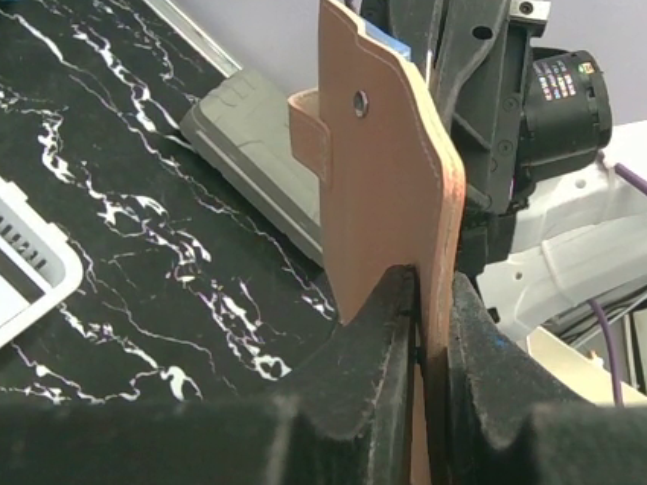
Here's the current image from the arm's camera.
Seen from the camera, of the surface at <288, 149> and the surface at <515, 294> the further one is the surface at <288, 149>.
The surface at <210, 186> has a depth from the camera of 62.9 centimetres.
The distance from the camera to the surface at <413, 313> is 11.3 centimetres.
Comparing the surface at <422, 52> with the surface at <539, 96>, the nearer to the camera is the surface at <422, 52>.
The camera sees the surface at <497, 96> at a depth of 25.2 centimetres.
